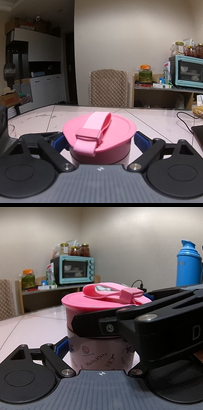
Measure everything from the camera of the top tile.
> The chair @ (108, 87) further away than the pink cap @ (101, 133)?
yep
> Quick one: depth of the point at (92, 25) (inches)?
About 47.7 in.
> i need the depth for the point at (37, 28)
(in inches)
Depth: 73.7 in.
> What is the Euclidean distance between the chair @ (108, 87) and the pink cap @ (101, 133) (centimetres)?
Around 112.2 cm, point to point.
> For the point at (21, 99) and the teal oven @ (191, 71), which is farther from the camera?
The point at (21, 99) lies farther out.
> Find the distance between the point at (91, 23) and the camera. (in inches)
Somewhere near 47.5 in.
